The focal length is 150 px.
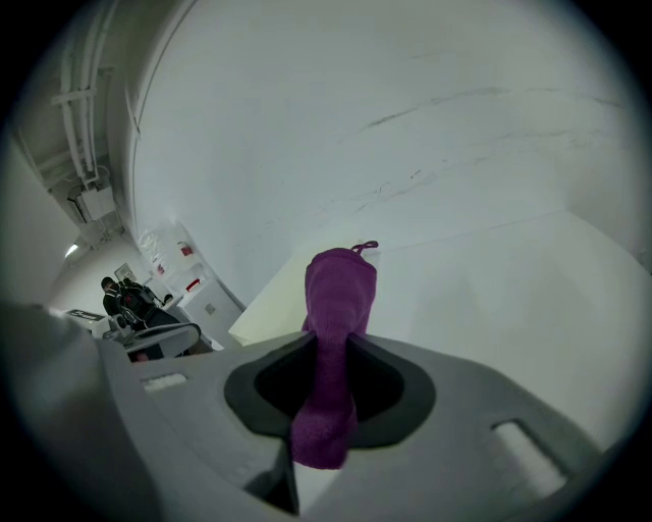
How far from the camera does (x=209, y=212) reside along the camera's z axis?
61.6cm

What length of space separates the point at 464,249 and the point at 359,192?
11.31 inches

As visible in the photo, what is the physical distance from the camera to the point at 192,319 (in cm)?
76.0

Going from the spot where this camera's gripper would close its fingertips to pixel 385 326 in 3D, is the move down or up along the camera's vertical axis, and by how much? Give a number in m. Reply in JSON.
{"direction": "down", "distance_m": 0.065}

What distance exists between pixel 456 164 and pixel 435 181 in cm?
6.5

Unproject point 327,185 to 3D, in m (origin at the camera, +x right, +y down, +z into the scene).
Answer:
(0.004, -0.191, 0.383)

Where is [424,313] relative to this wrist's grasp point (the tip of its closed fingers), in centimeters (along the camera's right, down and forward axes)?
(17.1, 4.0, 11.6)

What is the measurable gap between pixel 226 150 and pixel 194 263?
829 millimetres

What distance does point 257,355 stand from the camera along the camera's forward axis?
0.066 metres

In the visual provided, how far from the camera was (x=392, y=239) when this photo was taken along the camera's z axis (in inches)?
15.74

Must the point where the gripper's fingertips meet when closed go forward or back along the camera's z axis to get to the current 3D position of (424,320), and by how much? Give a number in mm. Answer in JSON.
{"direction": "forward", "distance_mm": 105}

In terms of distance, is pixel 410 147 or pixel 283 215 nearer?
pixel 410 147

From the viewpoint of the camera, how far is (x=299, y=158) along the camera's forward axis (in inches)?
14.41

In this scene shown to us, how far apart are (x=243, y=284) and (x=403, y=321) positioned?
858 millimetres

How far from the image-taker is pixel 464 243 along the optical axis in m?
0.297

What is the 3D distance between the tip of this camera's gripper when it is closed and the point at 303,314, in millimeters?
176

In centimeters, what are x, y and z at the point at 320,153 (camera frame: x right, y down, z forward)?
(-1.4, -26.1, 34.3)

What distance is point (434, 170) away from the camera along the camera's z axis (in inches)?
10.85

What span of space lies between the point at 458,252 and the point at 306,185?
16.55 inches

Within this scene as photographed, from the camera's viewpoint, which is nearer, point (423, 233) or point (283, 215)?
point (423, 233)

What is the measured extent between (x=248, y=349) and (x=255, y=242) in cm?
59.4

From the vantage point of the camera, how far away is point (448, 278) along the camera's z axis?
24.8 cm

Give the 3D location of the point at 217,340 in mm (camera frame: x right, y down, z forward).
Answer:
(-733, 560, 840)

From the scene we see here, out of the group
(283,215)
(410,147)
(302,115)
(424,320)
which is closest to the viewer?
(424,320)

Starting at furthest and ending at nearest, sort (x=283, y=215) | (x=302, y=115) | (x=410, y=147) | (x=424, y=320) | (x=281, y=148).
1. (x=283, y=215)
2. (x=281, y=148)
3. (x=302, y=115)
4. (x=410, y=147)
5. (x=424, y=320)

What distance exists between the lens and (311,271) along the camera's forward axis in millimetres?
125

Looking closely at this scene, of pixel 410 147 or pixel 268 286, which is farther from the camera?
pixel 268 286
